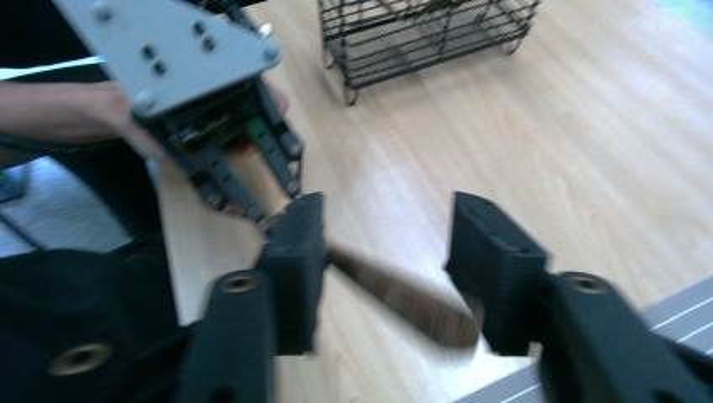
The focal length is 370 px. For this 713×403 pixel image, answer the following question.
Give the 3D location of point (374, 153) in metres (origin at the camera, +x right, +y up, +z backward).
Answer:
(0.017, 0.044, -0.343)

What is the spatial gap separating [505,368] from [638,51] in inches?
14.87

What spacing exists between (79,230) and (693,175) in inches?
53.49

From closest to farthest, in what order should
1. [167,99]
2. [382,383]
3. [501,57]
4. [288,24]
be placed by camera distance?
[167,99], [382,383], [501,57], [288,24]

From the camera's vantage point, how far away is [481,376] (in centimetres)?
24.4

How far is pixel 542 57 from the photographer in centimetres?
39.7

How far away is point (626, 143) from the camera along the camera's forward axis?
1.097 feet

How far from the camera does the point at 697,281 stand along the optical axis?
0.268 m

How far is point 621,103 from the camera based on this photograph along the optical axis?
0.360 m

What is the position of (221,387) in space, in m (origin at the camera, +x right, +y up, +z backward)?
(-0.018, -0.025, -0.049)

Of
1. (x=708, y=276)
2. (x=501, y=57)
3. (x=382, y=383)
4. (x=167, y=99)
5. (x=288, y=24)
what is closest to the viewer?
(x=167, y=99)

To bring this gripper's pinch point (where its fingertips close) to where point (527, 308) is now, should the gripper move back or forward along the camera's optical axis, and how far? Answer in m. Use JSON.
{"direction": "back", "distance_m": 0.036}

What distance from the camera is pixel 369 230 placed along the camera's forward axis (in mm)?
303

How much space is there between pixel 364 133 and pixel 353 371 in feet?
0.696

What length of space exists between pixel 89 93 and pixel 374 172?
21.6 cm

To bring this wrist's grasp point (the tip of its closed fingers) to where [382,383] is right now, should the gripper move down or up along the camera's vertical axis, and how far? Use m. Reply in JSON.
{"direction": "down", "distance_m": 0.117}

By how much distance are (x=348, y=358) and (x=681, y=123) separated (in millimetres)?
374

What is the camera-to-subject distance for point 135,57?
0.493 ft

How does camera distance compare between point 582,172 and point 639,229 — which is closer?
point 639,229

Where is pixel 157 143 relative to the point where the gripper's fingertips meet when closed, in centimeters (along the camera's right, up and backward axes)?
(-11.3, 3.7, -7.8)

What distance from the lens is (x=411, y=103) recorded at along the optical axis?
0.373 meters

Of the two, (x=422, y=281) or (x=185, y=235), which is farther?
(x=185, y=235)

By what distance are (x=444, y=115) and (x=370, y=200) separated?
0.122 metres

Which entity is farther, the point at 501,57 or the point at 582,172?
the point at 501,57

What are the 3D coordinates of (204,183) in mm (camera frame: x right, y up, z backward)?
(-83, 9, -200)

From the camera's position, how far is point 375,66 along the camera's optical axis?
0.401m

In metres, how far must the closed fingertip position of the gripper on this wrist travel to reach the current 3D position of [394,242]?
0.188
